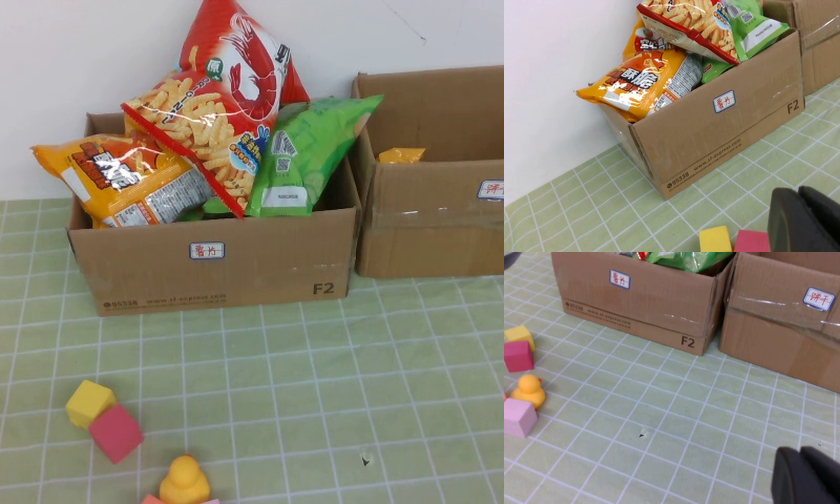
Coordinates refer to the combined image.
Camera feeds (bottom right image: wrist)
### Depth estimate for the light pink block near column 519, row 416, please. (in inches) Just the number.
16.1

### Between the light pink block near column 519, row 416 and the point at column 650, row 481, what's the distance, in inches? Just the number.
7.4

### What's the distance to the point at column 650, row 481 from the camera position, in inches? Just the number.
15.5

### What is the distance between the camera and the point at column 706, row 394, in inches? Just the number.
20.1

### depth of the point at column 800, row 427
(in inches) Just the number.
18.6

